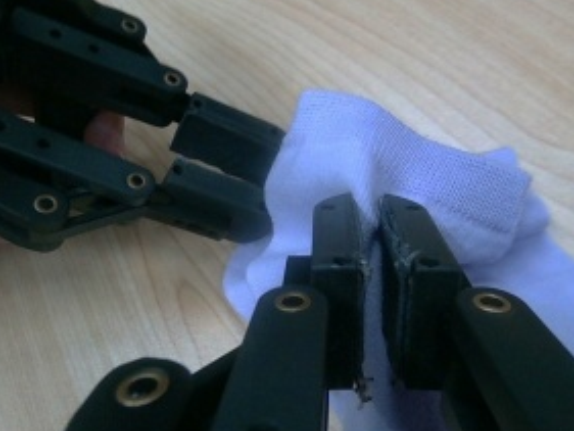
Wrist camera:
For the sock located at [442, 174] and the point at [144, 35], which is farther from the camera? The point at [144, 35]
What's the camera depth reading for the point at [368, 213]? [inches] Roughly 3.7 inches
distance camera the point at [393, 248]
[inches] Roughly 3.2 inches
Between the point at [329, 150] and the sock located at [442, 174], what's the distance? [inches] Roughly 1.1 inches
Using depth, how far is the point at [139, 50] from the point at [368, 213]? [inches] Roughly 3.9 inches
